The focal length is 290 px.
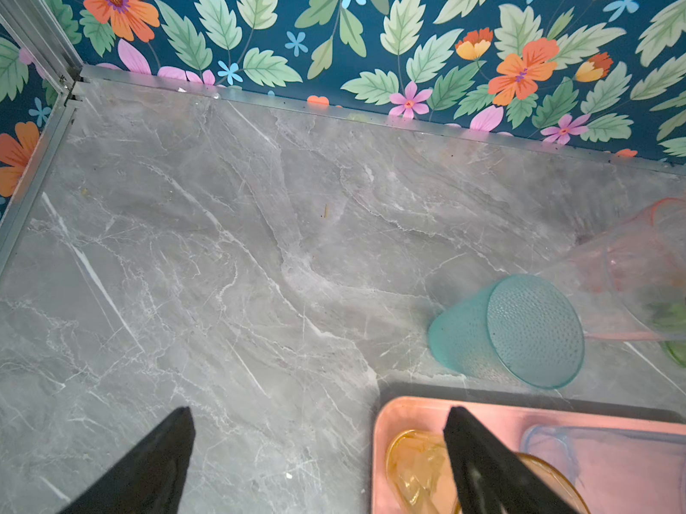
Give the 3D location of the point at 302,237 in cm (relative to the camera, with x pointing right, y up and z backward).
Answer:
(-5.0, 2.1, -33.8)

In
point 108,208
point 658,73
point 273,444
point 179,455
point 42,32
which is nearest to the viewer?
point 179,455

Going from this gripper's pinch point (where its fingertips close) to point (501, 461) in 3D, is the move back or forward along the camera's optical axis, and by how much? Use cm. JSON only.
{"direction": "back", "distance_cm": 2.3}

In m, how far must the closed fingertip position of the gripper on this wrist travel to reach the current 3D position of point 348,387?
0.215

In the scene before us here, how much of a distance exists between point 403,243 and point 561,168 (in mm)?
284

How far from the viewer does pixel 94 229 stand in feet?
0.970

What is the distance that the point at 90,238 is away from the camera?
11.50 inches

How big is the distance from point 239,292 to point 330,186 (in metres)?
0.165

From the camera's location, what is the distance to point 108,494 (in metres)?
0.059

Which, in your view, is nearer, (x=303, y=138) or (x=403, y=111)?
(x=303, y=138)

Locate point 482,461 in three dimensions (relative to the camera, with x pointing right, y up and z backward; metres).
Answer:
(0.035, -0.048, -0.074)

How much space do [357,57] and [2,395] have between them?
19.68 inches

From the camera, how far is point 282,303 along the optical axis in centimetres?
30.9

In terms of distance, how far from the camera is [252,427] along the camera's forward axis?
26.7cm

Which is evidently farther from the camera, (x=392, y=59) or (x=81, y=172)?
(x=392, y=59)

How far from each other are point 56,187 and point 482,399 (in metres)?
0.518

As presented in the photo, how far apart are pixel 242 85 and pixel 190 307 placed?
0.998 feet

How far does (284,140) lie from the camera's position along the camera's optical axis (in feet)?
1.241

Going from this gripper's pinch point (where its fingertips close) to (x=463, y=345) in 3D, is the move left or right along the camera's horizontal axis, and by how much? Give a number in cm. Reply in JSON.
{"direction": "right", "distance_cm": 10.8}

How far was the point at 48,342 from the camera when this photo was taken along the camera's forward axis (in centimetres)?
25.5

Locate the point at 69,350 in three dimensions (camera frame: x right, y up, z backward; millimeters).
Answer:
(-262, -83, -256)

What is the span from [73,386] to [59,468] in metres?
0.062

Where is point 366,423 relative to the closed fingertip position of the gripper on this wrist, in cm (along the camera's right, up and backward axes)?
(3.0, -10.3, -19.4)

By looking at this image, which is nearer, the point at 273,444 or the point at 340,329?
the point at 273,444

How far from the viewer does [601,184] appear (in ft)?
1.489

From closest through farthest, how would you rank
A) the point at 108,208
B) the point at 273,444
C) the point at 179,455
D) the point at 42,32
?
1. the point at 179,455
2. the point at 273,444
3. the point at 108,208
4. the point at 42,32

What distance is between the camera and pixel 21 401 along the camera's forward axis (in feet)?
0.776
